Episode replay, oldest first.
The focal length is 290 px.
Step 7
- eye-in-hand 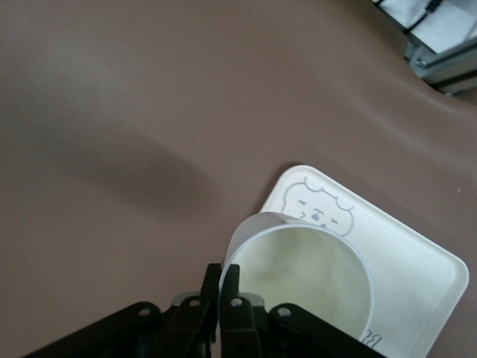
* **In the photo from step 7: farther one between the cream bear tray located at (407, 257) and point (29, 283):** cream bear tray located at (407, 257)
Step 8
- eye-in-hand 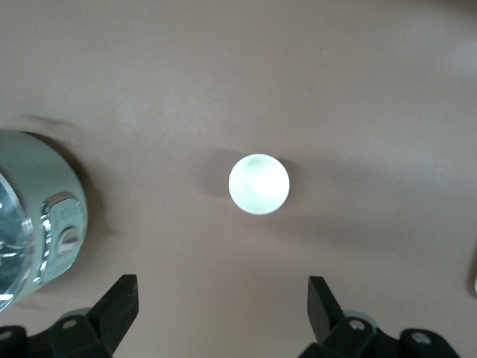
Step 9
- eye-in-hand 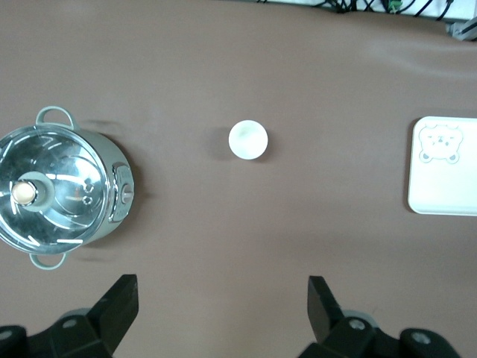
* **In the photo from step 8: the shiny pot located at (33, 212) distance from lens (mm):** 336
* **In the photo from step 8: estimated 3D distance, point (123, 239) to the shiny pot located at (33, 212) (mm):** 154
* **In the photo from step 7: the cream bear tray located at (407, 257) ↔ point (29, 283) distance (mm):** 481
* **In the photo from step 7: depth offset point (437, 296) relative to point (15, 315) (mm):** 63
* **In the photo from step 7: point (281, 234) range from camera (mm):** 220
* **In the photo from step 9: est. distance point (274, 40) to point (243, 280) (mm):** 556
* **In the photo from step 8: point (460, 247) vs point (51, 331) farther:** point (460, 247)
